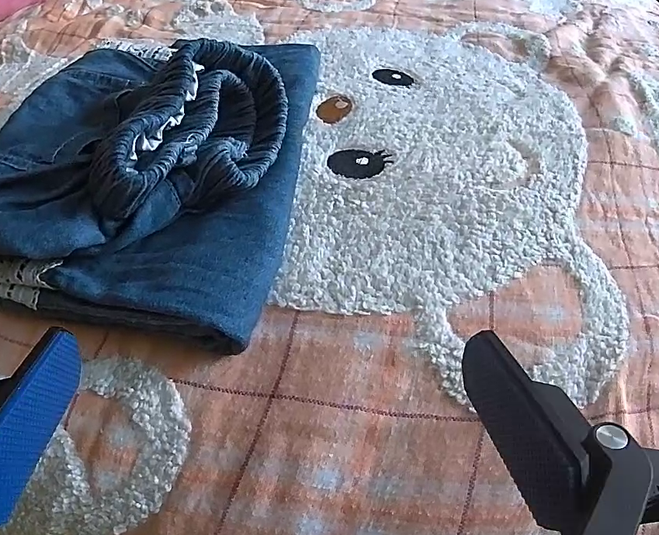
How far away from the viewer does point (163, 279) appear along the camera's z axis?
0.184 meters

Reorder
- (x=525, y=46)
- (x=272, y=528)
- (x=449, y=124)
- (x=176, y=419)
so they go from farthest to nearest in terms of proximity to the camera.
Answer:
(x=525, y=46)
(x=449, y=124)
(x=176, y=419)
(x=272, y=528)

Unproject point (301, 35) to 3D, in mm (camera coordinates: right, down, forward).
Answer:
(-20, -194, 366)

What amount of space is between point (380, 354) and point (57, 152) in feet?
0.587

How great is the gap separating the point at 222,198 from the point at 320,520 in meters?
0.143

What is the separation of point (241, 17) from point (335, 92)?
0.172 m

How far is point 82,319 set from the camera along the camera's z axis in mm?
192

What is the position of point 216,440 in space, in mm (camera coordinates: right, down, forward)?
(-41, 67, 170)

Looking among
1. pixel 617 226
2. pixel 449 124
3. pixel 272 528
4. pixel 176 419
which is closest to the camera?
pixel 272 528

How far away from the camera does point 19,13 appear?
20.76 inches

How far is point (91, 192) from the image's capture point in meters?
0.182

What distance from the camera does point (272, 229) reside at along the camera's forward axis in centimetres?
20.8

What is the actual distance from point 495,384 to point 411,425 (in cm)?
8.1

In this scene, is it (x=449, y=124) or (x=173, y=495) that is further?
(x=449, y=124)

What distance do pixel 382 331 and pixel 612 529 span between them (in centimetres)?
14.3

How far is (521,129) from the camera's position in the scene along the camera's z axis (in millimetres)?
269

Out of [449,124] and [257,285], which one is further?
[449,124]

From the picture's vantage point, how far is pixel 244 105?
9.34 inches

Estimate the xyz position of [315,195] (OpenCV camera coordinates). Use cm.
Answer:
(-0.7, -3.7, 24.0)

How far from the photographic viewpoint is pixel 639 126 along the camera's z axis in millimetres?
271

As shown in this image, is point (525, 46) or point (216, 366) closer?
point (216, 366)

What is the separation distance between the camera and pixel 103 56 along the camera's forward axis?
274 mm

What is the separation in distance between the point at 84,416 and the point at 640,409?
23.1 centimetres
